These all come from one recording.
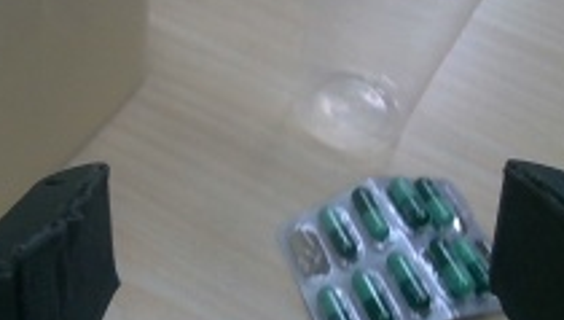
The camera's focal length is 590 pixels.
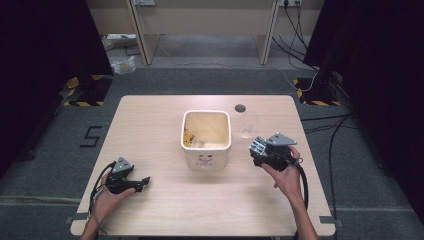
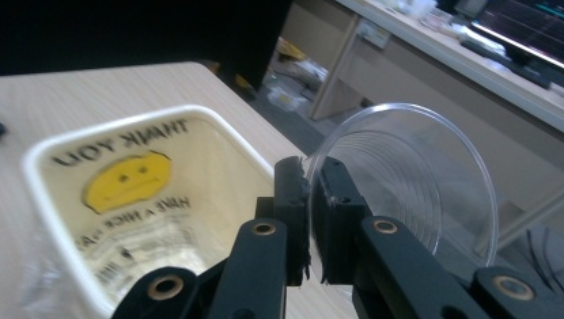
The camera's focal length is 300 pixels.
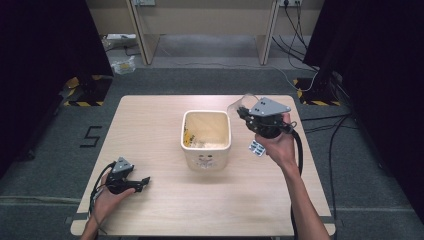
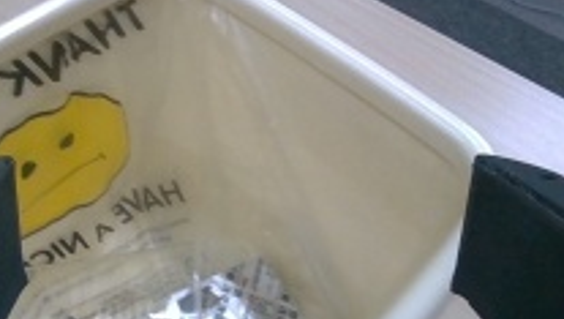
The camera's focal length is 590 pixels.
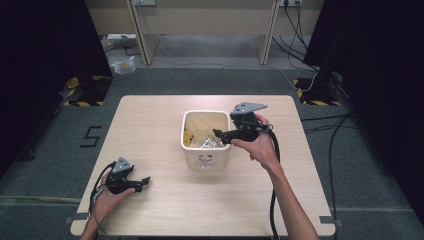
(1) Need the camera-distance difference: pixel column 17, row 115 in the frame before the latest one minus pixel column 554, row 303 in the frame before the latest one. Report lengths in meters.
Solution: 0.128
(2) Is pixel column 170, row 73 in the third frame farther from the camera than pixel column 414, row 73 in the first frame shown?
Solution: yep
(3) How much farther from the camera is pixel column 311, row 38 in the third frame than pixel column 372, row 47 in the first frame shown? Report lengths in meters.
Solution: 1.569
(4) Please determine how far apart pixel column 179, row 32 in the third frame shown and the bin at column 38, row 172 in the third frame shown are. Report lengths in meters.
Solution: 1.224
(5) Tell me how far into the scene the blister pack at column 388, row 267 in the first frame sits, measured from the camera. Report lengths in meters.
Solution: 0.197
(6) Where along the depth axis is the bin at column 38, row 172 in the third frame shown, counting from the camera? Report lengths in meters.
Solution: 0.190
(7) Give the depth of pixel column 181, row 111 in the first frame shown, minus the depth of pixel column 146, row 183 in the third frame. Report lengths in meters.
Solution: -0.056
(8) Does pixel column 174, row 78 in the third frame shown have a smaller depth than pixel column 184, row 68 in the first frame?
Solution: nope
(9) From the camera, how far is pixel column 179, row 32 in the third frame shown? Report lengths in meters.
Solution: 1.246
